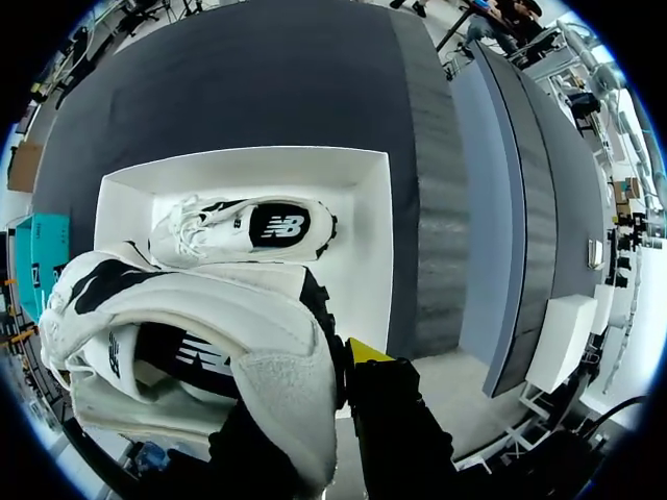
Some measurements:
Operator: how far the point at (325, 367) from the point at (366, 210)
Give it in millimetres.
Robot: Approximately 233 mm
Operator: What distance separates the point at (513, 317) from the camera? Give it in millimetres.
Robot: Approximately 440 mm
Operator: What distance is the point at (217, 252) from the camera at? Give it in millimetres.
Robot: Approximately 235 mm
